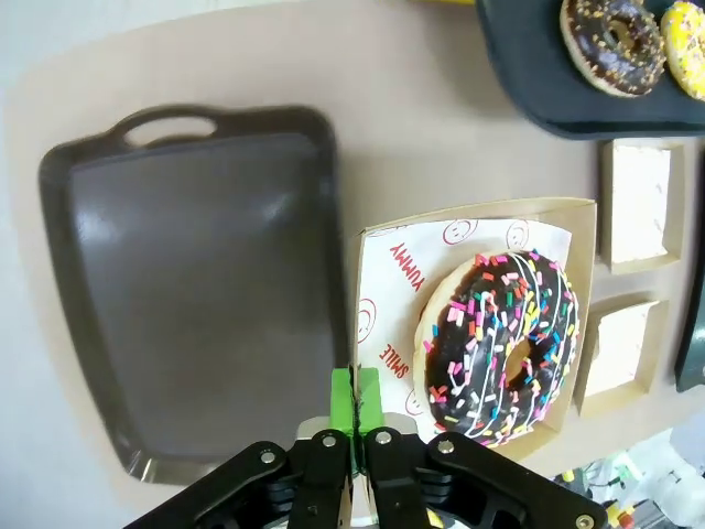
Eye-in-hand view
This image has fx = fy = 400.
[request] I'd like the distance from the camera to the surface at (540, 154).
[reply] 35.1 cm.
[request] Which one is farther, camera-wise: the donut at pixel (501, 341) or the surface at (261, 464)?
[reply] The donut at pixel (501, 341).
[request] Roughly how far is the donut at pixel (501, 341) from the surface at (134, 98) in the actual scene?
[reply] 35.3 cm.
[request] How far from the camera would you say the surface at (74, 481) is?
[reply] 41.9 cm.
[request] Quick check: how far is the surface at (261, 464) from the surface at (398, 397)?
[reply] 7.9 cm.
[request] In three-dimensional space, how far apart are the surface at (74, 481) and the surface at (57, 236)?
[reply] 37.4 cm.
[request] between the surface at (57, 236) and the surface at (398, 397) which is further from camera
[reply] The surface at (57, 236).
[request] Tell me the depth offset from the surface at (500, 369) to the surface at (134, 98).
[reply] 15.3 cm.
